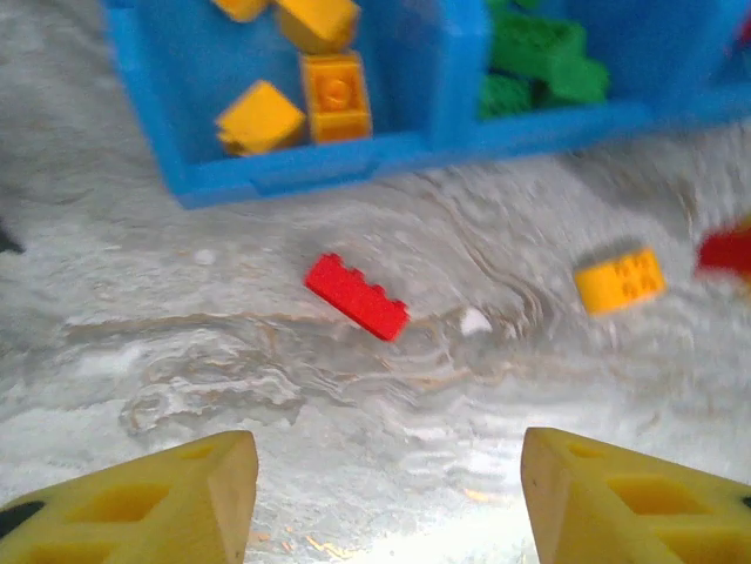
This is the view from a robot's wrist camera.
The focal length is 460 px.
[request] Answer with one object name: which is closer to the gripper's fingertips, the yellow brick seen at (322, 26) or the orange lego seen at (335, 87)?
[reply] The orange lego
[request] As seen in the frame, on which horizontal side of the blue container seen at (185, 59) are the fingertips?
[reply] Right
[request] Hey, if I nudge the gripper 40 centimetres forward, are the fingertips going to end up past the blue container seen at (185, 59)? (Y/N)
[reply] Y
